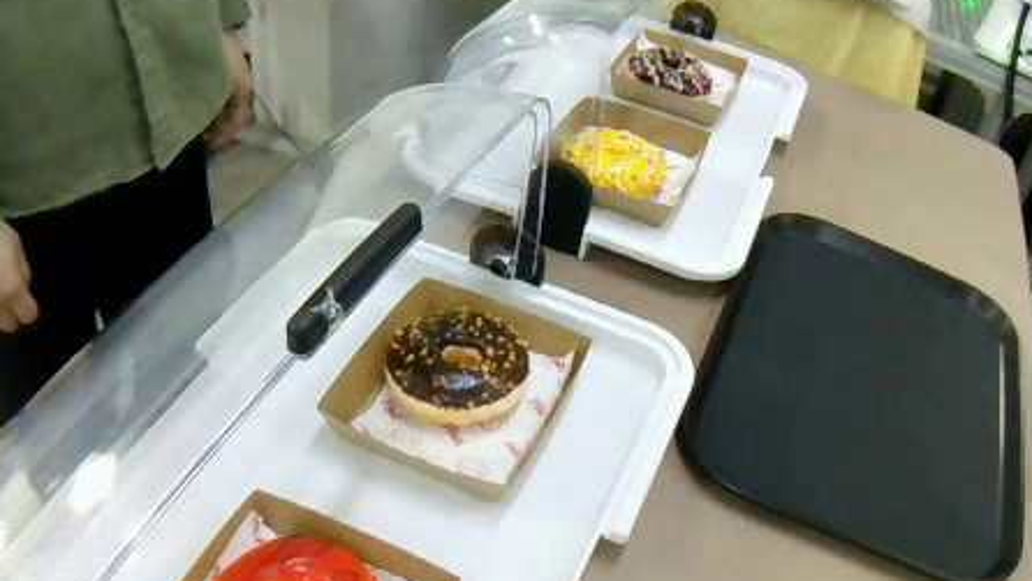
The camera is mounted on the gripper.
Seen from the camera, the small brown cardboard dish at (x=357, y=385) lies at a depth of 52 cm.
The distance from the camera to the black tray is 59 cm.
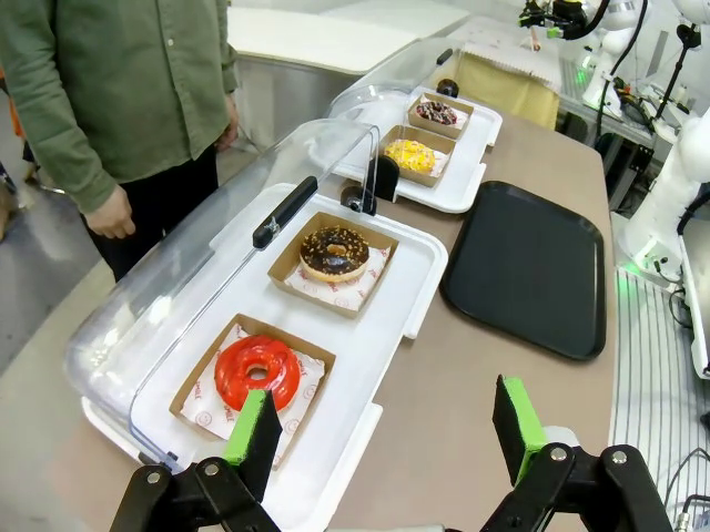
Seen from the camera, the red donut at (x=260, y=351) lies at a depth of 42 cm.
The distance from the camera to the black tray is 59 cm.
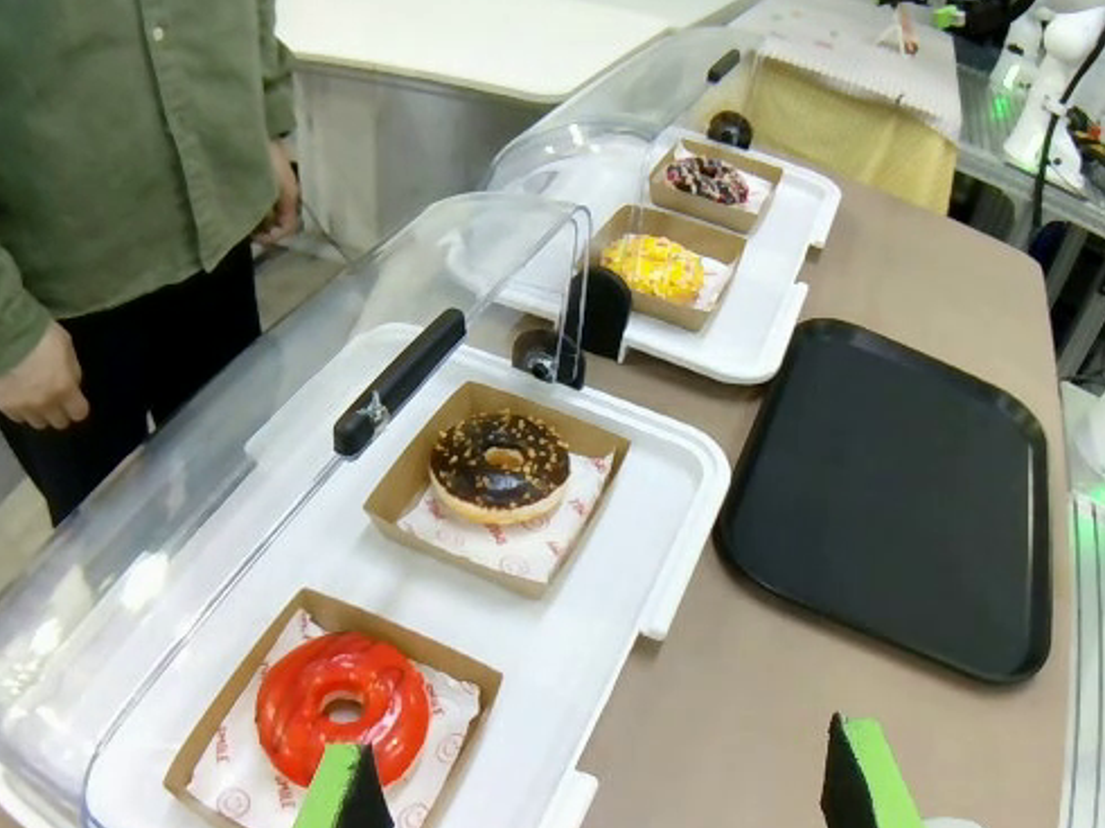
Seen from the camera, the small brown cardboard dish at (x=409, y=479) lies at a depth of 53 cm.
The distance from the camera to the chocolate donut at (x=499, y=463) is 54 cm.
